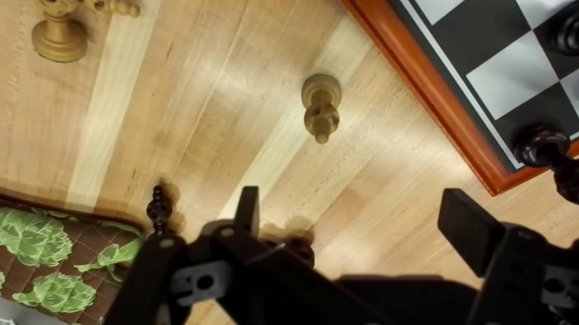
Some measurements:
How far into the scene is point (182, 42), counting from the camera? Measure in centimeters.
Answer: 22.8 centimetres
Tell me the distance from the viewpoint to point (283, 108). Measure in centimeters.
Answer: 24.7 centimetres
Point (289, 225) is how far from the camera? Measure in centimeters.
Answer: 31.0 centimetres
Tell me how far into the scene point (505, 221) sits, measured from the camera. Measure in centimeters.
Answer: 28.2 centimetres
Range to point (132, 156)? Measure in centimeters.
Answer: 28.3 centimetres
